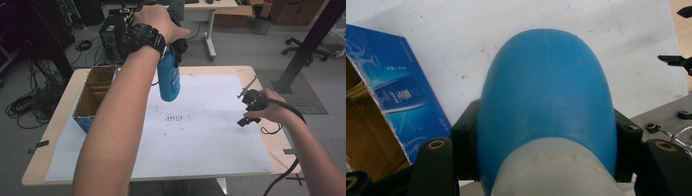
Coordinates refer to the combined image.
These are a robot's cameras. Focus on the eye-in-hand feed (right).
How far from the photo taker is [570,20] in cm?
39.1

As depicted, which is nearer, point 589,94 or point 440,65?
point 589,94

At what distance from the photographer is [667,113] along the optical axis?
42.51 inches

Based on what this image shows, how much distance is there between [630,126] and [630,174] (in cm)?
2.1

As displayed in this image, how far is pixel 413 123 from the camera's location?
1.012ft

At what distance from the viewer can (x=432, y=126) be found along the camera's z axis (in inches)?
14.16

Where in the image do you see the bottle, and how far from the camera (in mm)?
(546, 91), 72 mm

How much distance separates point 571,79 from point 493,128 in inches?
1.53

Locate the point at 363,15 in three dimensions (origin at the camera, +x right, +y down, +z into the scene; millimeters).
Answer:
(-337, -178, 383)

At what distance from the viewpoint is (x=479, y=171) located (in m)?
0.08

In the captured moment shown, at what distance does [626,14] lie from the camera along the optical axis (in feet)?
1.28

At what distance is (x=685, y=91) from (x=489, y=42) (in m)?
0.48

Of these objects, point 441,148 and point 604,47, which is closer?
point 441,148

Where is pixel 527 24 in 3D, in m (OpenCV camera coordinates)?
(0.021, -0.162, 0.392)

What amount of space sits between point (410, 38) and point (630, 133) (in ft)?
1.50

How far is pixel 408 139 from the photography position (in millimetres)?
283

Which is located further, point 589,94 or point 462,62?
point 462,62

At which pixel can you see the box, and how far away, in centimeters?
(398,93), 30.1 centimeters

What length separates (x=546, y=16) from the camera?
389 millimetres
